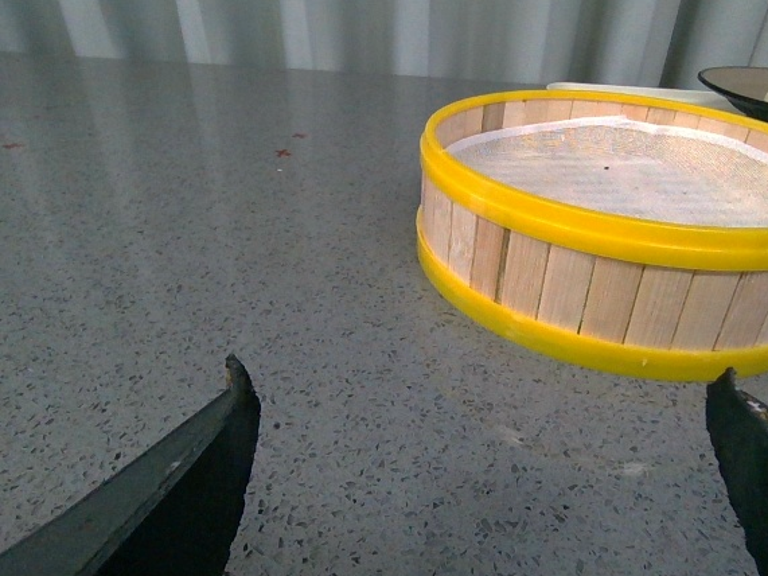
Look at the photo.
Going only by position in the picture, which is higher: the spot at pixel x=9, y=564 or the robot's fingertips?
the robot's fingertips
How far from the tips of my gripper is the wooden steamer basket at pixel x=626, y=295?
about 122 millimeters
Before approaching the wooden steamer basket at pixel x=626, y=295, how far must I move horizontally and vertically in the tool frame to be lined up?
66 millimeters to the right, 35 millimeters down
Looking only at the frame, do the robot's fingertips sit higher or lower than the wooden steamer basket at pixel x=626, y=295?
lower
